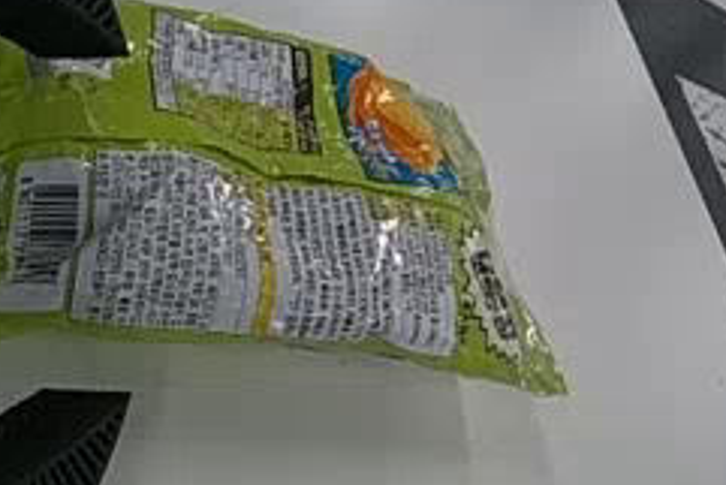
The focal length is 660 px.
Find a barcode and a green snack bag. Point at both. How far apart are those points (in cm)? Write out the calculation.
Barcode: at (49, 215), depth ≈ 18.3 cm
Green snack bag: at (215, 188), depth ≈ 20.3 cm
Gap across the image ≈ 4.3 cm
Depth gap = 20.3 − 18.3 = 2.0 cm
Distance = √(gap across the image² + depth gap²) = √(4.3² + 2.0²) = 4.7 cm
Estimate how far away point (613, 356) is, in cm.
35.2
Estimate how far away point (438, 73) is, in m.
0.413
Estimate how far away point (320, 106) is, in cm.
25.4
